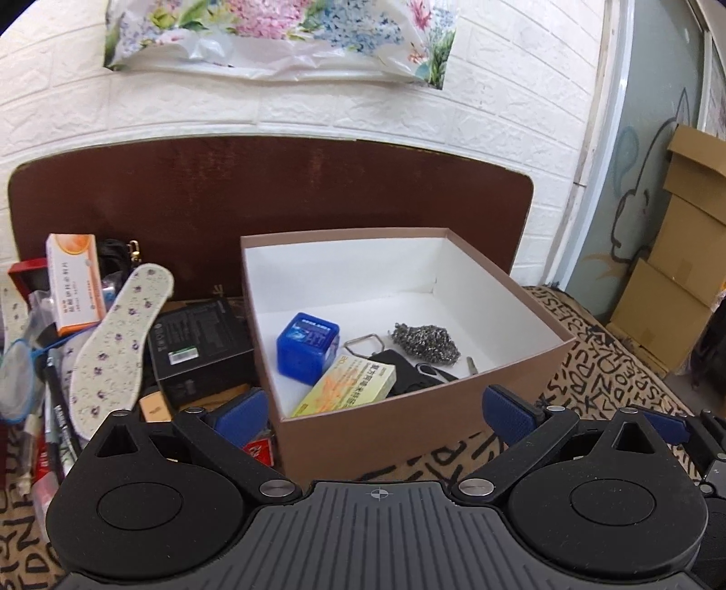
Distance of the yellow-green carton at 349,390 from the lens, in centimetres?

About 31.9 centimetres.

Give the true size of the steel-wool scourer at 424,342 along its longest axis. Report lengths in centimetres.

Around 8.1 centimetres long.

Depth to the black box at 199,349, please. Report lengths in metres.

About 0.297 metres.

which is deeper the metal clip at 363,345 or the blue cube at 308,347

The metal clip, I'd say.

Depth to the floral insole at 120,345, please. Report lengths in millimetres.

272 millimetres.

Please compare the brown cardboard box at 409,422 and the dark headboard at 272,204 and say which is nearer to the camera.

Pretty sure it's the brown cardboard box.

